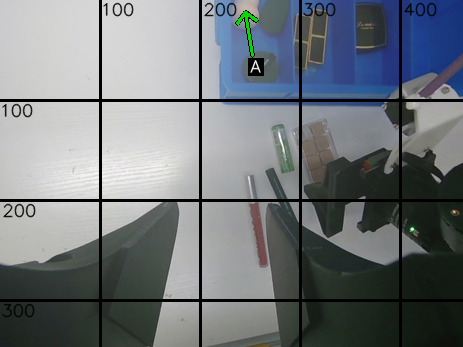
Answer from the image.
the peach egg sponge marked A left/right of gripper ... right
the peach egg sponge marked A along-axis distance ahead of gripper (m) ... 0.306
